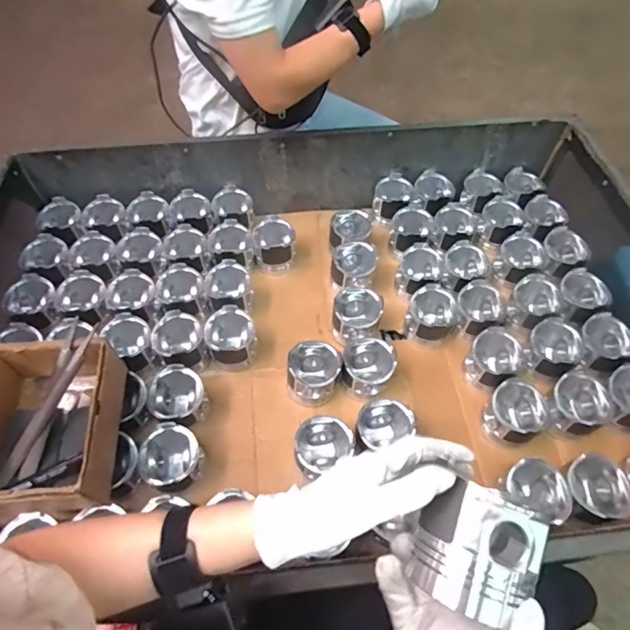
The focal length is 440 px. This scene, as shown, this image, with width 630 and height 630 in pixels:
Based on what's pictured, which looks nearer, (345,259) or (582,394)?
(582,394)

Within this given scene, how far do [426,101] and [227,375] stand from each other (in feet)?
5.074

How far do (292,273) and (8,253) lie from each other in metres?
0.504

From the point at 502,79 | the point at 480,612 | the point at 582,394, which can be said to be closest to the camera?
the point at 480,612

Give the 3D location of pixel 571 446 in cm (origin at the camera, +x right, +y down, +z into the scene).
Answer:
(42.0, 21.4, 71.3)

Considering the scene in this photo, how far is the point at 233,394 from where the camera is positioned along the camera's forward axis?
0.727 m

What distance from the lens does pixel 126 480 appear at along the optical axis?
590mm

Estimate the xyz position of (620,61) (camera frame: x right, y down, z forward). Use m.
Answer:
(1.288, -1.068, 1.834)

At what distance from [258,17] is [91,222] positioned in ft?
1.571

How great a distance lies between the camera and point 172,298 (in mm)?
782

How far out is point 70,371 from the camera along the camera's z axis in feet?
1.839

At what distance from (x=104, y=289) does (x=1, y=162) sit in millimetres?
309

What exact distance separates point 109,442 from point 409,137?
73.4 cm

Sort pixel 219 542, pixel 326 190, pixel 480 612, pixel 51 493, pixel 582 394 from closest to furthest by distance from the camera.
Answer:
pixel 480 612 < pixel 219 542 < pixel 51 493 < pixel 582 394 < pixel 326 190

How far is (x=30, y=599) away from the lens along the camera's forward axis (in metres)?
0.266

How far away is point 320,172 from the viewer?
0.897 m

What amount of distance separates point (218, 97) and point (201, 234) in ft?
0.845

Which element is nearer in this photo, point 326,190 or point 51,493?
point 51,493

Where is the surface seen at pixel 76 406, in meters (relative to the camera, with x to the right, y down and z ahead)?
(-0.335, 0.128, 0.612)

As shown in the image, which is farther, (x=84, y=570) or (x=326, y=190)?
(x=326, y=190)

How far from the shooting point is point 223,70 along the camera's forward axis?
76.5cm

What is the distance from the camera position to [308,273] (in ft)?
2.827

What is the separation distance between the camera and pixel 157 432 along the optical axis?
2.035 ft
